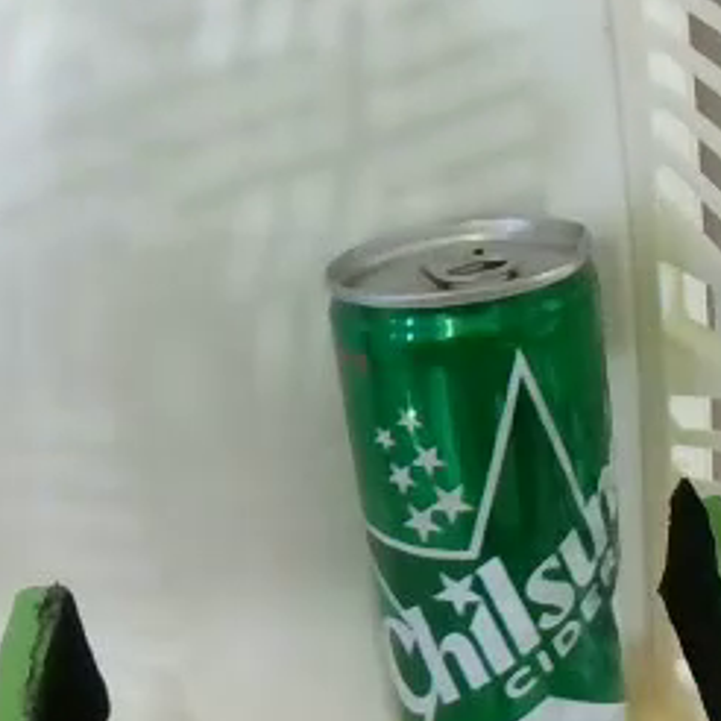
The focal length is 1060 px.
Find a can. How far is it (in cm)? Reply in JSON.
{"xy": [467, 320], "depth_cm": 17.1}
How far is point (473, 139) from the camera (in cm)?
21.9
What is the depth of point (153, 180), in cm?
21.6
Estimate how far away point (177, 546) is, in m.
0.236
